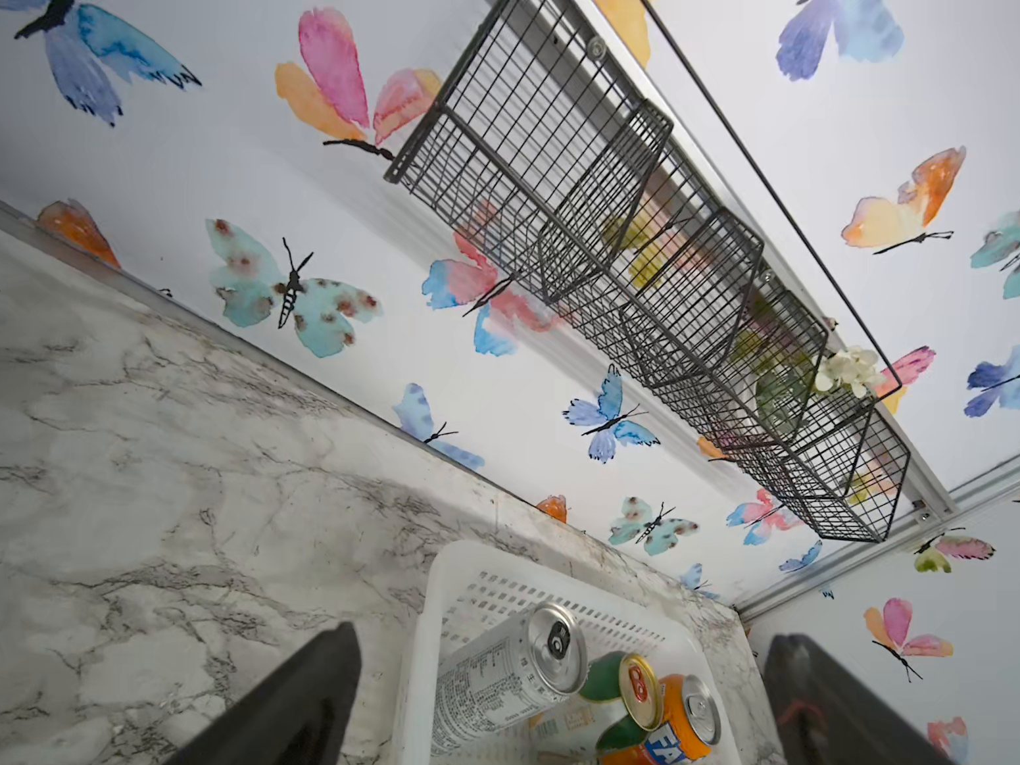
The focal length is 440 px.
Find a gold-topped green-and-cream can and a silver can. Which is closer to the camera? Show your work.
Gold-topped green-and-cream can: at (609, 714), depth ≈ 34.9 cm
Silver can: at (522, 667), depth ≈ 26.7 cm
Compare the depths: 26.7 < 34.9
Closer to the camera: silver can
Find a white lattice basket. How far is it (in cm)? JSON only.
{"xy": [483, 585], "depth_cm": 35.8}
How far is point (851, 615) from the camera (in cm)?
77.0
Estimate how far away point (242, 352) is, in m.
0.43
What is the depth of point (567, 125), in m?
0.34
